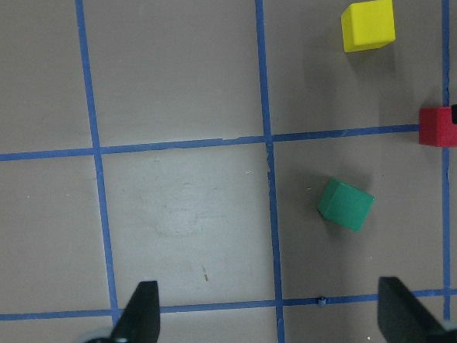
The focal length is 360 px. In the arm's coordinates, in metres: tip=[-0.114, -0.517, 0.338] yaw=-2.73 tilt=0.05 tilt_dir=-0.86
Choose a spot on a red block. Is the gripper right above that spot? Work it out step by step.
Red block: pixel (438, 131)
Spot straight below the gripper: (252, 183)
Gap right in the picture: about 0.228 m
Gap up in the picture: about 0.067 m
Picture right, in the arm's axes = (cos(yaw), sin(yaw)) = (cos(-2.73), sin(-2.73)) = (-0.916, -0.400)
Picture up, in the arm's axes = (-sin(yaw), cos(yaw)) = (0.400, -0.916)
Move = gap right * picture right + gap up * picture up = 0.228 * (-0.916, -0.400) + 0.067 * (0.400, -0.916) = (-0.182, -0.153) m
Goal = tip + move = (-0.114, -0.517) + (-0.182, -0.153) = (-0.296, -0.670) m
Length of the move = sqrt((-0.182)^2 + (-0.153)^2) = 0.238 m
Lined up (within 0.02 m)? 0.238 >= 0.02, so no
